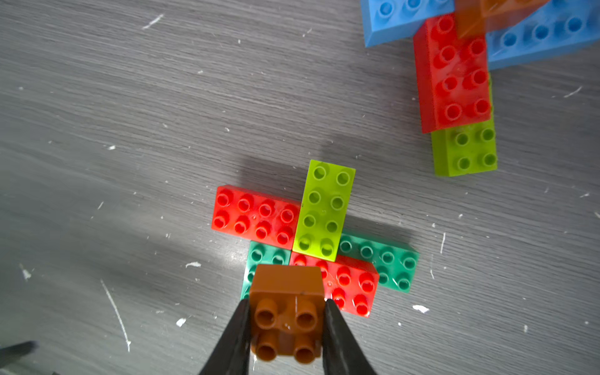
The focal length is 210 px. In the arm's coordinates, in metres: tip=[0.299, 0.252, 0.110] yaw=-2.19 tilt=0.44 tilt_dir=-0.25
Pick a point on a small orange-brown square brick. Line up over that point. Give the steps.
Small orange-brown square brick: at (286, 291)
Where the gripper would land: (290, 308)
Gap right in the image ≈ -0.001 m
Gap up in the image ≈ 0.013 m
Image right, in the arm's axes = (cos(yaw), sin(yaw)) = (cos(-2.19), sin(-2.19)) = (-0.580, -0.814)
Image up, in the arm's axes = (-sin(yaw), cos(yaw)) = (0.814, -0.580)
Move = gap right × image right + gap up × image up = -0.001 × (-0.580, -0.814) + 0.013 × (0.814, -0.580) = (0.011, -0.007) m
New position = tip + move = (0.299, 0.252) + (0.011, -0.007) = (0.310, 0.245) m
Length of the move = √(0.011² + (-0.007)²) = 0.013 m
Lined up to begin with (within 0.02 m)? 0.013 < 0.02, so yes
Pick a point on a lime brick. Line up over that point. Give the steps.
Lime brick: at (330, 178)
Where the gripper would land: (290, 308)
Gap right in the image ≈ 0.018 m
Gap up in the image ≈ 0.054 m
Image right, in the arm's axes = (cos(yaw), sin(yaw)) = (cos(-2.19), sin(-2.19)) = (-0.580, -0.814)
Image up, in the arm's axes = (-sin(yaw), cos(yaw)) = (0.814, -0.580)
Move = gap right × image right + gap up × image up = 0.018 × (-0.580, -0.814) + 0.054 × (0.814, -0.580) = (0.034, -0.046) m
New position = tip + move = (0.299, 0.252) + (0.034, -0.046) = (0.333, 0.206) m
Length of the move = √(0.034² + (-0.046)²) = 0.057 m
Lined up to begin with (within 0.02 m)? 0.057 ≥ 0.02, so no
